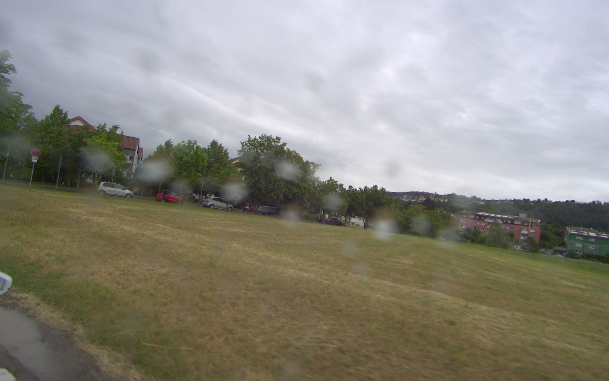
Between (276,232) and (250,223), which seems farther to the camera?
(250,223)

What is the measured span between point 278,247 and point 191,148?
94.0 ft

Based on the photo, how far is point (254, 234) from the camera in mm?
13612

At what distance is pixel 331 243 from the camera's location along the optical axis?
15113 mm

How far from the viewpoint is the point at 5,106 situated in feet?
72.4

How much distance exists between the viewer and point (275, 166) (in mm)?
41616

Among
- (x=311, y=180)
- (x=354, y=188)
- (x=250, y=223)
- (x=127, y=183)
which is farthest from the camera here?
(x=354, y=188)

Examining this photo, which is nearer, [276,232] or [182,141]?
[276,232]

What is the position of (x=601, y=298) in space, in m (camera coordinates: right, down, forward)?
(9.20, 2.99, 9.75)

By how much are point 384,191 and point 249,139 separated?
34.1 m

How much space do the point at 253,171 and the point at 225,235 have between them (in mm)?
29255

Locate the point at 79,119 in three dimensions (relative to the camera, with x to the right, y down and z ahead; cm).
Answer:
(-3527, -1185, 4875)

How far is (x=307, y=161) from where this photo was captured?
44652 mm

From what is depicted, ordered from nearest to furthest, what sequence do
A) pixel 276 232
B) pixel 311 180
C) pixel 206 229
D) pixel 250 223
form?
1. pixel 206 229
2. pixel 276 232
3. pixel 250 223
4. pixel 311 180

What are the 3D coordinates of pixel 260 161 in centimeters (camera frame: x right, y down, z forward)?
(-571, -448, 3928)

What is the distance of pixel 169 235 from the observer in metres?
9.29

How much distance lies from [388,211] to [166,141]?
136ft

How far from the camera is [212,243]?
8708mm

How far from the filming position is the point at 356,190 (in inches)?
2461

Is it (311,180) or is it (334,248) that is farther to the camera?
(311,180)

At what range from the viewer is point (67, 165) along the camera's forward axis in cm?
3489

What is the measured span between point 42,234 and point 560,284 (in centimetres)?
1692

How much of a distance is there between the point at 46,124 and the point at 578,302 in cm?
5061
